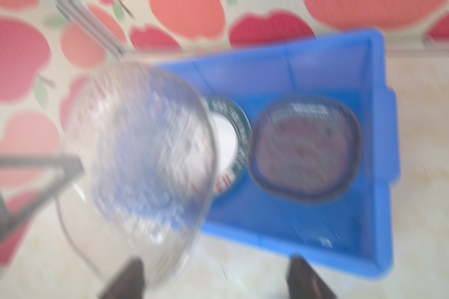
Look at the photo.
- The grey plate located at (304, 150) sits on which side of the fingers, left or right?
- Right
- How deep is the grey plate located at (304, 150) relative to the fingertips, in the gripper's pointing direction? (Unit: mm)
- 222 mm
